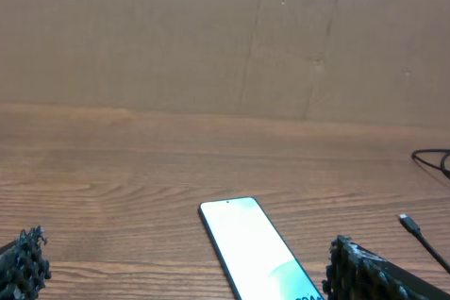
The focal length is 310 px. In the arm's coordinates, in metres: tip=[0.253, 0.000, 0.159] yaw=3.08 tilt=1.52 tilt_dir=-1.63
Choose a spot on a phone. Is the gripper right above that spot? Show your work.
Phone: at (275, 290)
Going straight down, the gripper lands: below the picture
Gap right in the picture ≈ 0.095 m
Gap up in the picture ≈ 0.111 m
Picture right, in the arm's axes = (cos(yaw), sin(yaw)) = (cos(3.08), sin(3.08)) = (-0.998, 0.062)
Picture up, in the arm's axes = (-sin(yaw), cos(yaw)) = (-0.062, -0.998)
Move = gap right × picture right + gap up × picture up = 0.095 × (-0.998, 0.062) + 0.111 × (-0.062, -0.998) = (-0.102, -0.105) m
Target = tip + move = (0.253, 0.000) + (-0.102, -0.105) = (0.151, -0.105) m
Distance to move = √((-0.102)² + (-0.105)²) = 0.146 m
Lined up (within 0.02 m)? 0.146 ≥ 0.02, so no
